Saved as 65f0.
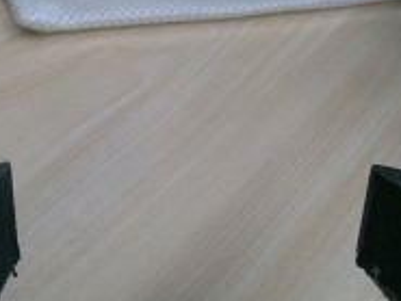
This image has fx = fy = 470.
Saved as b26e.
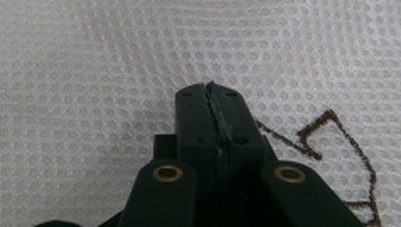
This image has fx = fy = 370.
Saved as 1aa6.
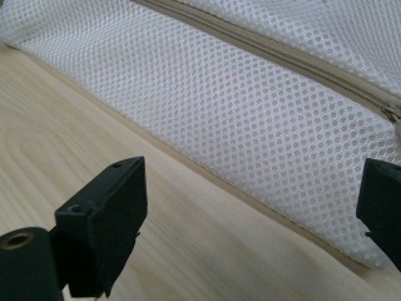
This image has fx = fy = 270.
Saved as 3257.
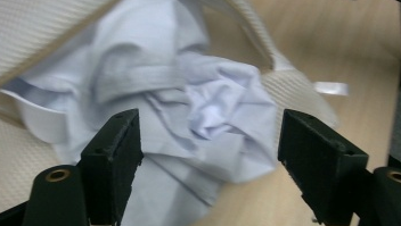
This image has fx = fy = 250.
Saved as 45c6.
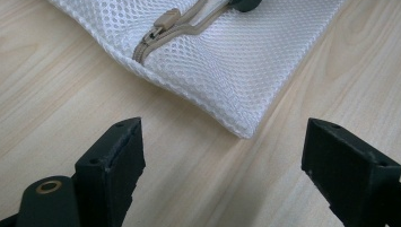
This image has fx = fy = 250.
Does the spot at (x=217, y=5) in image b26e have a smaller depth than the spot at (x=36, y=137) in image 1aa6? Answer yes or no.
Yes
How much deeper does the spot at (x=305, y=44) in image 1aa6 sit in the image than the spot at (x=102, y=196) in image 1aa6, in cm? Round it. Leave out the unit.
5
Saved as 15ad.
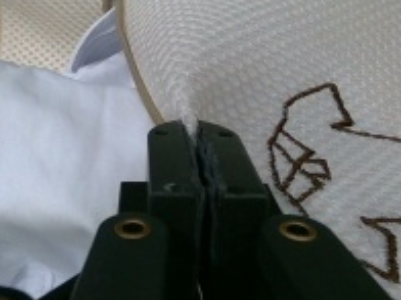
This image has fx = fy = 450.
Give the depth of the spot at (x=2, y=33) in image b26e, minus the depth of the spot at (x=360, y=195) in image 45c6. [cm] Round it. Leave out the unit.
6
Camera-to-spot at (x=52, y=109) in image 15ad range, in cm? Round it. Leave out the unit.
13
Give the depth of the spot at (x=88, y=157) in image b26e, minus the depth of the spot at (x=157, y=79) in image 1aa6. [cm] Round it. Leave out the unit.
-5
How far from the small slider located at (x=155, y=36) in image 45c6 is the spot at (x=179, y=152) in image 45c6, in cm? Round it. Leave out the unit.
6
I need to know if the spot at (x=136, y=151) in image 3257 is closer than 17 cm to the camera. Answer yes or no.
Yes
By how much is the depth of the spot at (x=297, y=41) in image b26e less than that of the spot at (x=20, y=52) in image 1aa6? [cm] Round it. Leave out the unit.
9
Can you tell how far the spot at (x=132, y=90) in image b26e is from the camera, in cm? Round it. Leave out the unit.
12
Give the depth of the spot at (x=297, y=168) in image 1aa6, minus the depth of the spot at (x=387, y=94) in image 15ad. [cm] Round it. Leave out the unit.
-9
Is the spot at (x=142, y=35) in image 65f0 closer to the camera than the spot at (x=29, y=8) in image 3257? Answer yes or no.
No
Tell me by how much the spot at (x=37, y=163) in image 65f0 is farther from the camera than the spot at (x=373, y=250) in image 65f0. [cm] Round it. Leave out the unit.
8
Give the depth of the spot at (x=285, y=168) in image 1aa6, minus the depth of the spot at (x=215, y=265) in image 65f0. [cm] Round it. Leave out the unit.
-4
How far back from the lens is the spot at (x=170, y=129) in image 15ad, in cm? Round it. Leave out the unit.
10
